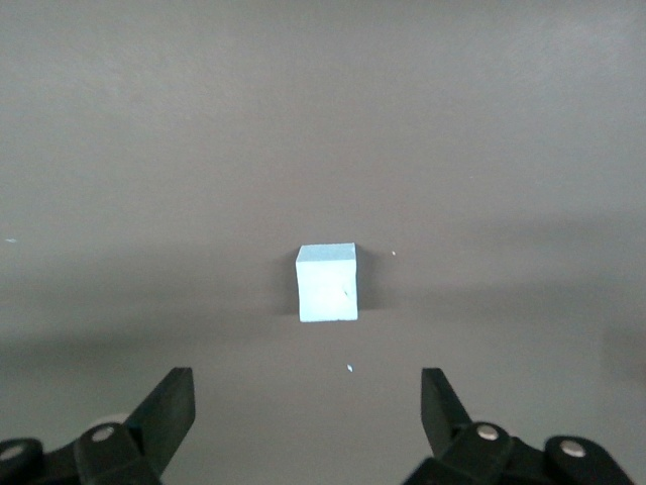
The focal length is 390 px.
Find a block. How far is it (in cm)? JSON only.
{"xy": [326, 267], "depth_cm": 37.1}
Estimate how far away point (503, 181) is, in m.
0.402
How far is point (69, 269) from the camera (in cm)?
44.3
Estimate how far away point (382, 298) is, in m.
0.441
